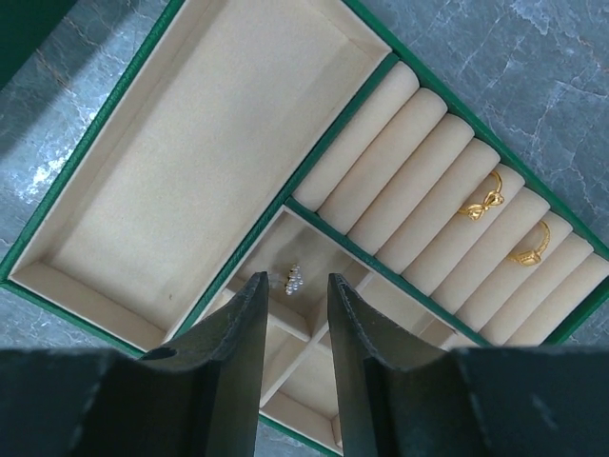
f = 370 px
(1) From this vantage point, how far off is the spot at pixel column 391, row 146? Roughly is fine. Tell me briefly.
Solution: 141 mm.
(2) The spot at pixel column 383, row 100 and the small pearl cluster earring at column 293, row 279: which is further from the camera? Answer in a sentence.
Solution: It would be the small pearl cluster earring at column 293, row 279.
(3) Please report the distance between the lens and the spot at pixel column 147, row 188. Roughly is fine. Answer in a sentence.
Solution: It's 148 mm away.
(4) Of the spot at pixel column 297, row 376 and the spot at pixel column 232, row 237, which sits deeper in the scene? Tell me briefly.
Solution: Farther: the spot at pixel column 297, row 376
(5) Say whether the spot at pixel column 260, row 217 sits closer to the lens than the spot at pixel column 185, row 275 does.
Solution: Yes.
